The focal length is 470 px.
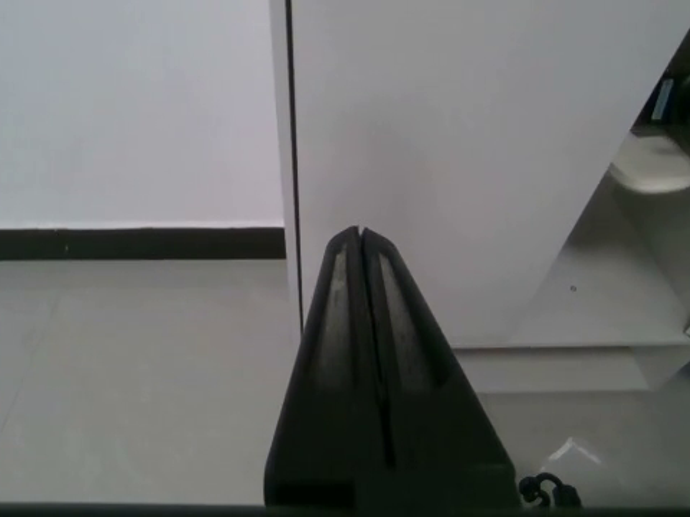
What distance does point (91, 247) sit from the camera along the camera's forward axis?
0.596 metres

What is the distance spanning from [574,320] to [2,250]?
706mm

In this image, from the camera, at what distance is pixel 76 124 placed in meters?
0.488

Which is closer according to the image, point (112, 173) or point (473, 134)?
point (473, 134)

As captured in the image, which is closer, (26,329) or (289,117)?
(289,117)

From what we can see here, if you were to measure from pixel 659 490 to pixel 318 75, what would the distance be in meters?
0.566

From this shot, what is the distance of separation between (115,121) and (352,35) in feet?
1.199

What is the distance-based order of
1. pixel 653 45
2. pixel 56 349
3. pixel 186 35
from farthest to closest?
1. pixel 56 349
2. pixel 186 35
3. pixel 653 45

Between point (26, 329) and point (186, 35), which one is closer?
point (186, 35)

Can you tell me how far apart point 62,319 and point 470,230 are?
1.690 feet

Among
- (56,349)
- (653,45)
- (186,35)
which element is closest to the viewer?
(653,45)

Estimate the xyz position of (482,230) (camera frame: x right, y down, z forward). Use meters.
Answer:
(0.096, -0.020, 0.335)

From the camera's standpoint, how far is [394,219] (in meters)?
0.321

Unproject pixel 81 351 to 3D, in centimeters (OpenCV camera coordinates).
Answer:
(-32.4, 11.3, 54.5)

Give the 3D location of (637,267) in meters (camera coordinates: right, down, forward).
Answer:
(0.323, 0.010, 0.527)

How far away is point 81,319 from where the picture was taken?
57.0 cm

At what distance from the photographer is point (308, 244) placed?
0.333 m

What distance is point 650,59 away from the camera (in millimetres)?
248

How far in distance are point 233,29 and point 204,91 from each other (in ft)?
0.236

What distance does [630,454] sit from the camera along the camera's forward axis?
20.99 inches

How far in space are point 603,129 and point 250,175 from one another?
0.382 m

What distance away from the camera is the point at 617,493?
0.504 meters

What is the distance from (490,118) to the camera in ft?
0.879
